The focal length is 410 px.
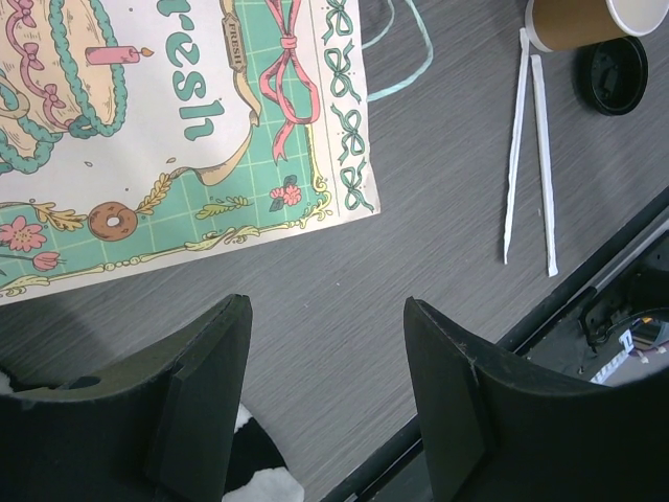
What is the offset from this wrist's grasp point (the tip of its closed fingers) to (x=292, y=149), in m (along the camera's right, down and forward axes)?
(-0.021, -0.076, 0.079)

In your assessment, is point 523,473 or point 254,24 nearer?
point 523,473

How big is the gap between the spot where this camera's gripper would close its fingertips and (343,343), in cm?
24.1

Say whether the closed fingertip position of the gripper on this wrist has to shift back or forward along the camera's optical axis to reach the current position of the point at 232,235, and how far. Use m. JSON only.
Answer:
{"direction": "forward", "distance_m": 0.074}

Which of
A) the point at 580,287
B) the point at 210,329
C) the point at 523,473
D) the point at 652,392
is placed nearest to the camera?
the point at 652,392

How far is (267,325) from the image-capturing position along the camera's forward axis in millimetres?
349

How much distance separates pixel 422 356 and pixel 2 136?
0.186 meters

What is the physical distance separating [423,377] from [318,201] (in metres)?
0.143

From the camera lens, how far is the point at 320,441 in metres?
0.386

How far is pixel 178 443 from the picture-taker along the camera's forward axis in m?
0.079

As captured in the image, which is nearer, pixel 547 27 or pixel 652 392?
pixel 652 392

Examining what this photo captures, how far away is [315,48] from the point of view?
22.3 cm

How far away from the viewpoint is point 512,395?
0.062 metres

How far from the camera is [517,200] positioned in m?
0.441

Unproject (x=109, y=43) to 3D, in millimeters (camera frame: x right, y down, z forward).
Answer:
(-100, -92, 179)

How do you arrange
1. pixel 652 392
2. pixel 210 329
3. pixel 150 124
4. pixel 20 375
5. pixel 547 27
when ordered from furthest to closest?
pixel 547 27 → pixel 20 375 → pixel 150 124 → pixel 210 329 → pixel 652 392

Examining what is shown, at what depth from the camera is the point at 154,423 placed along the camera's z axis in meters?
0.069

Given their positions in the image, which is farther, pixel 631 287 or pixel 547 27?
pixel 631 287

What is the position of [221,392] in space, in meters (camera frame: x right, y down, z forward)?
(-0.031, 0.038, 0.110)

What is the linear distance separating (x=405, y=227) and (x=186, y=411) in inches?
12.79

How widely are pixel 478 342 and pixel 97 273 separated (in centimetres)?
18.0

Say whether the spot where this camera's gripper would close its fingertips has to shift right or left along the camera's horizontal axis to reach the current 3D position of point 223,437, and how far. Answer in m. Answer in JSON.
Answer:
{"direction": "left", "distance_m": 0.028}

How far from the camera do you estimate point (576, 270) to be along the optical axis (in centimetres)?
50.5

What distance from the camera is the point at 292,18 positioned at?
21.4 centimetres

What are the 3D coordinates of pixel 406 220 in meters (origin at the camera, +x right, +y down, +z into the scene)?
(0.067, -0.031, 0.389)

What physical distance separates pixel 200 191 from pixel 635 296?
549 millimetres

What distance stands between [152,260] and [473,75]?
34.3cm
